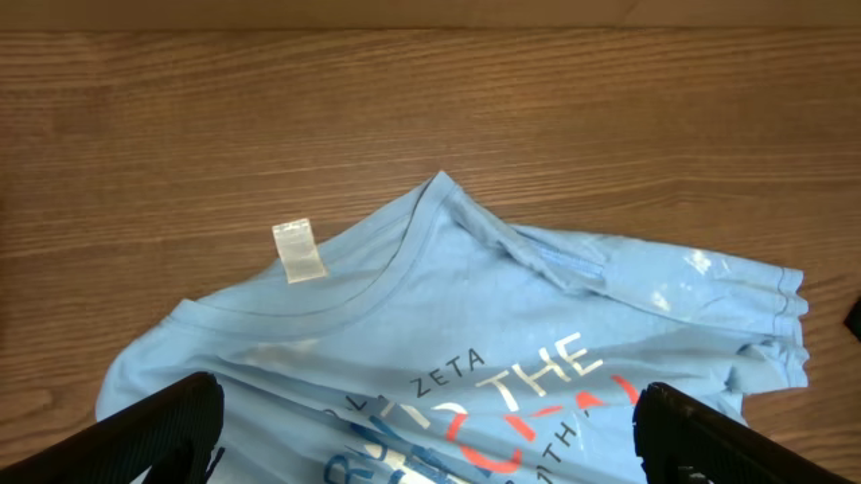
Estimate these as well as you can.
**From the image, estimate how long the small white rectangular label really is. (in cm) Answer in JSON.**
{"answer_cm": 4.4}

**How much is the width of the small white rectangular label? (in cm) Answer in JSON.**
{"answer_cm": 2.7}

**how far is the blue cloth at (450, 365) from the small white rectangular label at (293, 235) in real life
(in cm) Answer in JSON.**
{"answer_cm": 14.8}

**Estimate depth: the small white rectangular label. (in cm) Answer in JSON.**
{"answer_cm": 32.0}

